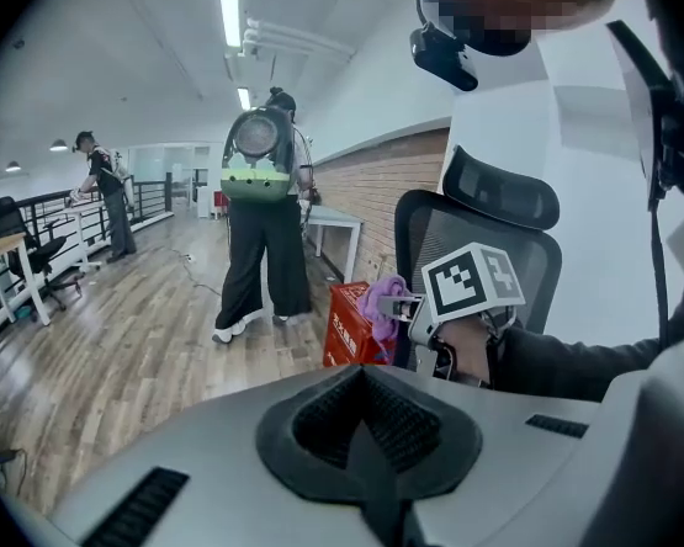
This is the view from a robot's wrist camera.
1. How far from the spot at [493, 128] is the spot at [268, 132]?
A) 1343 mm B) 856 mm
B)
2. Depth estimate for the spot at [493, 128], please.
A) 433 mm B) 199 mm
A)
3. Compute the depth of the spot at [492, 171] in camera coordinates.
A) 370 mm B) 790 mm
A)
4. i need the depth for the spot at [263, 377]
A) 302 mm B) 529 mm C) 925 mm
C)
5. Report the depth value at the spot at [268, 132].
A) 1157 mm B) 625 mm
B)
6. Measure the spot at [323, 271] to the spot at [452, 122], straight line.
A) 1949 mm B) 683 mm C) 1154 mm
A)
